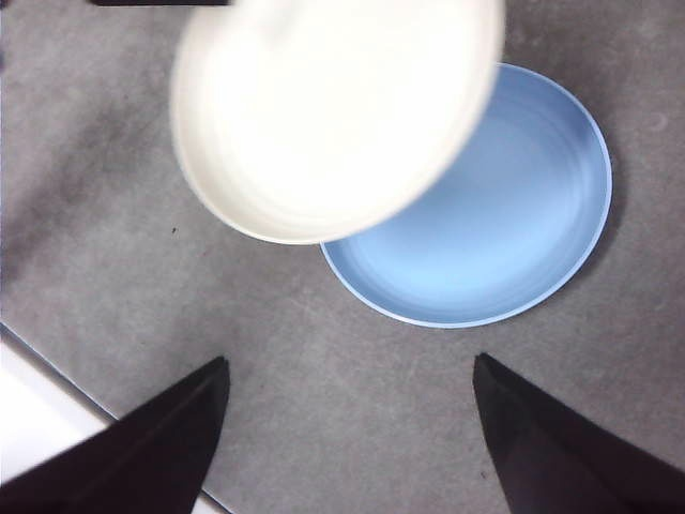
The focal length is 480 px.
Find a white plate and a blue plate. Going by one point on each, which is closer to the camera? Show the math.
White plate: at (322, 111), depth ~ 27.8 cm
Blue plate: at (512, 218), depth ~ 33.0 cm
Comparison: 27.8 < 33.0
Closer to the camera: white plate
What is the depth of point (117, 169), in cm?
47.4
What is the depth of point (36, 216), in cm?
48.8
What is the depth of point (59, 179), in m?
0.49
